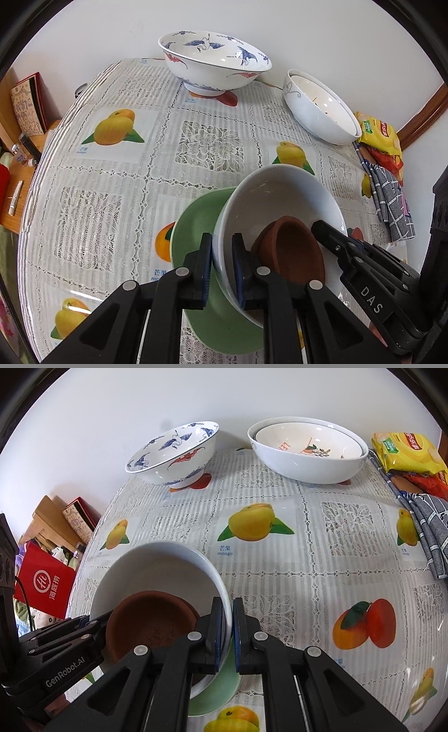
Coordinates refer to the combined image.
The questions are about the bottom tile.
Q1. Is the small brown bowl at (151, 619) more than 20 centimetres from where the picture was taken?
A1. No.

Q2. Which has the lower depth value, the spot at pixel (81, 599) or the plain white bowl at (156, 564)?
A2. plain white bowl at (156, 564)

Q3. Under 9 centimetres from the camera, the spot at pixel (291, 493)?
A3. No.

